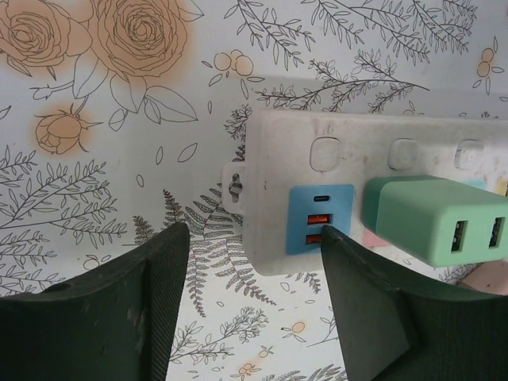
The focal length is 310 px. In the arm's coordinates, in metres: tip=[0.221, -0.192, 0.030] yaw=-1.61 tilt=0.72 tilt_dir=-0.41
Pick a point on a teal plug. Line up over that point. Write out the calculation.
Teal plug: pixel (447, 222)
Going straight down, the gripper lands at: (253, 230)
Gap right in the image ≈ 0.055 m
Gap up in the image ≈ 0.015 m
Image right, in the arm's axes = (cos(yaw), sin(yaw)) = (cos(-1.61), sin(-1.61)) = (-0.039, -0.999)
Image up, in the arm's axes = (-sin(yaw), cos(yaw)) = (0.999, -0.039)
Move = gap right × image right + gap up × image up = 0.055 × (-0.039, -0.999) + 0.015 × (0.999, -0.039) = (0.013, -0.056) m
New position = tip + move = (0.221, -0.192) + (0.013, -0.056) = (0.234, -0.248) m
Distance to move = √(0.013² + (-0.056)²) = 0.057 m
Lined up to begin with (within 0.02 m)? 0.057 ≥ 0.02, so no
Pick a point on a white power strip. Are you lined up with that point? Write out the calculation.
White power strip: pixel (281, 159)
Going straight down, the gripper lands at: (253, 230)
Gap right in the image ≈ 0.010 m
Gap up in the image ≈ 0.034 m
Image right, in the arm's axes = (cos(yaw), sin(yaw)) = (cos(-1.61), sin(-1.61)) = (-0.039, -0.999)
Image up, in the arm's axes = (-sin(yaw), cos(yaw)) = (0.999, -0.039)
Move = gap right × image right + gap up × image up = 0.010 × (-0.039, -0.999) + 0.034 × (0.999, -0.039) = (0.034, -0.011) m
New position = tip + move = (0.221, -0.192) + (0.034, -0.011) = (0.255, -0.203) m
Distance to move = √(0.034² + (-0.011)²) = 0.036 m
Lined up (within 0.02 m)? 0.036 ≥ 0.02, so no
